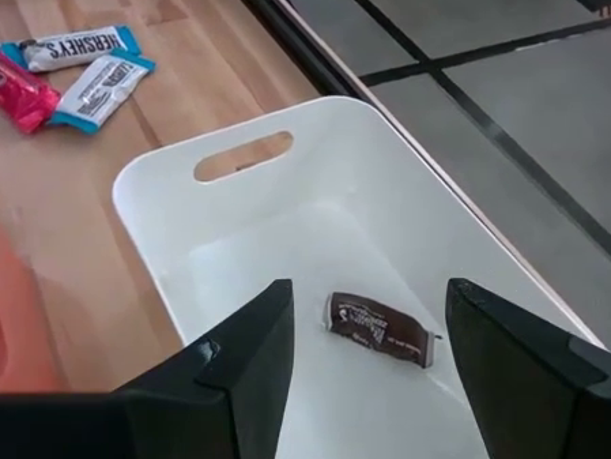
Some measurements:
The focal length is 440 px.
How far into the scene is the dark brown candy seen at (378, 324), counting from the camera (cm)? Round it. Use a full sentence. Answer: Relative to the camera, the dark brown candy seen at (378, 324) sits at a depth of 23 cm.
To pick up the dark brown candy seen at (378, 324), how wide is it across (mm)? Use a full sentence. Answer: The breadth of the dark brown candy seen at (378, 324) is about 24 mm.
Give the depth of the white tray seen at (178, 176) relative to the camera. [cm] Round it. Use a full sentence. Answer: The distance from the camera to the white tray seen at (178, 176) is 22 cm.
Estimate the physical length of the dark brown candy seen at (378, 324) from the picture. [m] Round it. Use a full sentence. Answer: In the real world, the longest dimension of the dark brown candy seen at (378, 324) is about 0.06 m.
